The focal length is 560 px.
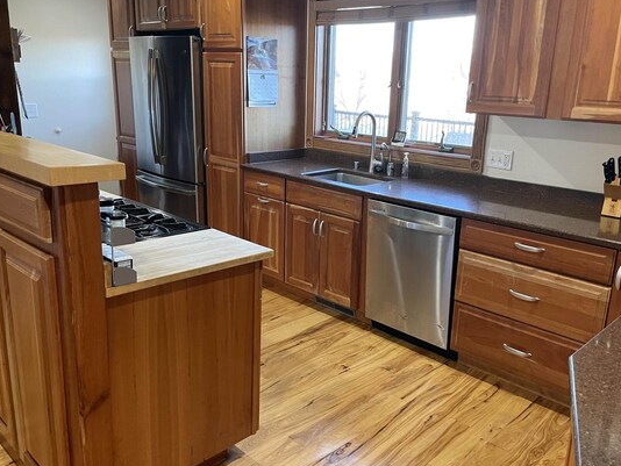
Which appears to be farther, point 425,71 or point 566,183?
point 425,71

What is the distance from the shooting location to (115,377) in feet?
5.56

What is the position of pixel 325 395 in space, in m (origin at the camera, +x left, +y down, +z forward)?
(-0.07, 0.78, 2.68)

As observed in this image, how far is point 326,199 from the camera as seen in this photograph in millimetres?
3398

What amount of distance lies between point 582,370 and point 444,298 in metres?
1.78

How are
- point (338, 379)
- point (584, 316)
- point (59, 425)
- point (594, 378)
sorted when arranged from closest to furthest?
point (594, 378), point (59, 425), point (584, 316), point (338, 379)

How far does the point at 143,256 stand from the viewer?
1840 millimetres

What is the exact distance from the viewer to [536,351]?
2601 mm

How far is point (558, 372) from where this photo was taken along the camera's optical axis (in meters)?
2.54

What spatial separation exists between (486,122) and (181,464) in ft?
7.87

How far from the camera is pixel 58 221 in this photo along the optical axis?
145cm

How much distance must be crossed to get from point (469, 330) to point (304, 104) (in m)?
2.16

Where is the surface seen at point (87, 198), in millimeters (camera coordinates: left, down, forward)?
(575, -90, 1471)

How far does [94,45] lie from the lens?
6.14 m

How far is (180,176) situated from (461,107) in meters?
2.13

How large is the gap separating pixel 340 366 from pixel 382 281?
550mm

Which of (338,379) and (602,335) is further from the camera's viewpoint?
(338,379)

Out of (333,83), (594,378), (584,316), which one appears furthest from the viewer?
(333,83)

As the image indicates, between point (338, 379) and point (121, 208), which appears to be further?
point (338, 379)

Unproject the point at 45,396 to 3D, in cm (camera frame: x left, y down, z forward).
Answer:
(80, 50, 172)

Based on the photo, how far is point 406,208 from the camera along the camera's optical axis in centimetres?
296

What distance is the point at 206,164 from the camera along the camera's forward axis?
4.18m

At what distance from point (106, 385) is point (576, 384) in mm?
1267
